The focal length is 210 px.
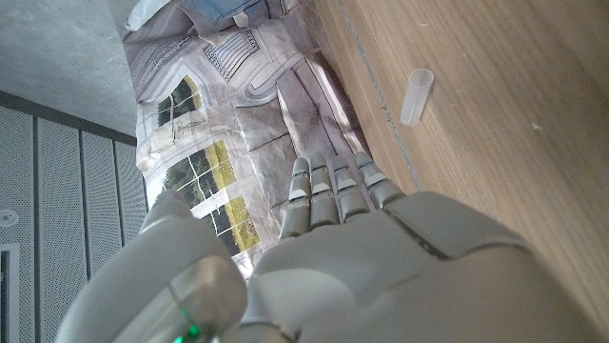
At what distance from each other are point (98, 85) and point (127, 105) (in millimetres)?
179

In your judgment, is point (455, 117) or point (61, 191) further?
point (61, 191)

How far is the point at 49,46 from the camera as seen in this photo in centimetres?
92.4

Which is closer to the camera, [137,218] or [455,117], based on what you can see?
[455,117]

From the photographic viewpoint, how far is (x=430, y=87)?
0.209 meters

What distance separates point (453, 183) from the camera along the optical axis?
23.1 cm

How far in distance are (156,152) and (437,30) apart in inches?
32.72

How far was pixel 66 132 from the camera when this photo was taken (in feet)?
3.976

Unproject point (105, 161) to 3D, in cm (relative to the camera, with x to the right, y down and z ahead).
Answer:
(-123.9, -9.2, 134.7)

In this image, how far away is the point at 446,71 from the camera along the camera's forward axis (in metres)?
0.185

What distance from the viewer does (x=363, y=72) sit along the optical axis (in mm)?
440

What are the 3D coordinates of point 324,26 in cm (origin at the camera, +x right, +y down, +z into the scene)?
(8.2, -45.3, 69.2)

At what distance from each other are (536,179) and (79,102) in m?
1.802

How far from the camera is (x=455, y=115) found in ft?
0.631

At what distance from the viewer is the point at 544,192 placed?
0.131 metres

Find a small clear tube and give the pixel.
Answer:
(417, 95)

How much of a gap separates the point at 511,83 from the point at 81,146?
5.986ft

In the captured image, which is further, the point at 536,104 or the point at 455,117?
the point at 455,117
